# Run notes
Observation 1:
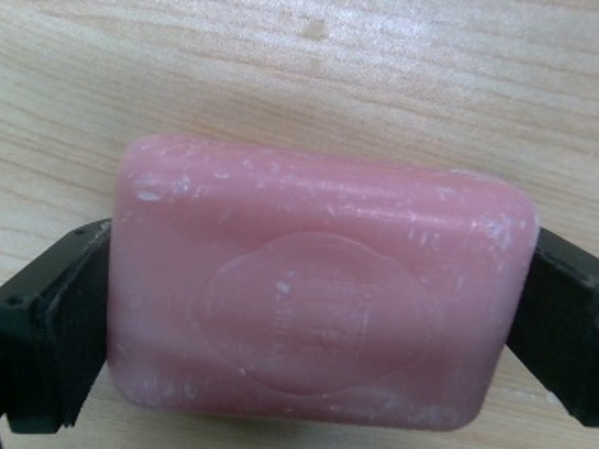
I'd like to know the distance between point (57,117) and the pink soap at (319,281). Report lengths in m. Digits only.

0.068

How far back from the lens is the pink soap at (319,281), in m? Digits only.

0.067

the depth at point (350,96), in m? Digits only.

0.088

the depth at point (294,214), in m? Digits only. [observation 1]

0.064

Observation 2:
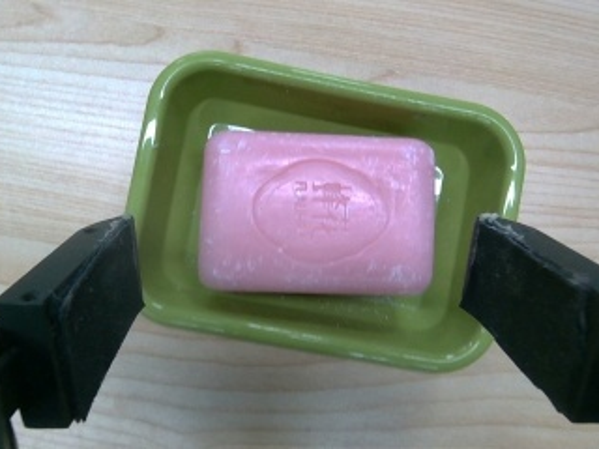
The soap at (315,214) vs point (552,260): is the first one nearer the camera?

No.

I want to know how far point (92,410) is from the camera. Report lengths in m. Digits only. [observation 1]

0.107

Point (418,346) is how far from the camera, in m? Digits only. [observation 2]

0.136

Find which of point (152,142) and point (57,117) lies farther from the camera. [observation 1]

point (57,117)

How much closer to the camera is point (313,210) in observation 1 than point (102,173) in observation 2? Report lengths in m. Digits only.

0.098

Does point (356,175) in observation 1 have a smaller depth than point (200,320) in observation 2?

Yes.

